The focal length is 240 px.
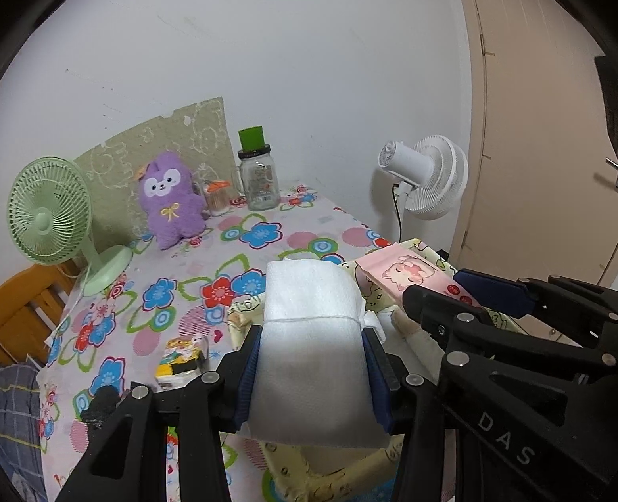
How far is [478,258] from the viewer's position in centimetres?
107.9

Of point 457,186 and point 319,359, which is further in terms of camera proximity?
point 457,186

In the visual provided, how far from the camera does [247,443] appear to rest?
16.9 cm

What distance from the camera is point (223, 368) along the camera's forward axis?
7.8 centimetres

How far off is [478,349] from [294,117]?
2.208 ft

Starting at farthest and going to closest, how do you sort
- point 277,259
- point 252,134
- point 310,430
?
point 252,134, point 277,259, point 310,430

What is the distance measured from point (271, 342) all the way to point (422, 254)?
0.590 ft

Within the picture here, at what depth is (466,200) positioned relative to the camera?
40.79 inches

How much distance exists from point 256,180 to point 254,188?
0.063ft

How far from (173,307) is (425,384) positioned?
0.360m

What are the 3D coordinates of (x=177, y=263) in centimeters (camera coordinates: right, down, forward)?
(-25.1, 2.0, 42.0)

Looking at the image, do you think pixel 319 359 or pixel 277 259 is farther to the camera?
pixel 277 259

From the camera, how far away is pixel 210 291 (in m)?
0.346

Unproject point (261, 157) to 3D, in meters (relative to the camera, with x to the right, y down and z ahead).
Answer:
(-0.099, -0.196, 0.479)

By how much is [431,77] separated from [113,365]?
47.89 inches

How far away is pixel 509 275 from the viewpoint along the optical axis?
2.942 ft

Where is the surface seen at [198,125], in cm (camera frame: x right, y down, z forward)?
(-26.9, -31.2, 49.6)

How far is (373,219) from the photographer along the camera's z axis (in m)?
0.917

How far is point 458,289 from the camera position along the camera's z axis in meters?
0.126

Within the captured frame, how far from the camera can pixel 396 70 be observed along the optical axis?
2.047 feet

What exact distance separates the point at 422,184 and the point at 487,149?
54.2 centimetres

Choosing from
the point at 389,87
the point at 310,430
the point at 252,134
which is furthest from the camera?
the point at 389,87

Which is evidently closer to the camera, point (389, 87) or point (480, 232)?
point (389, 87)
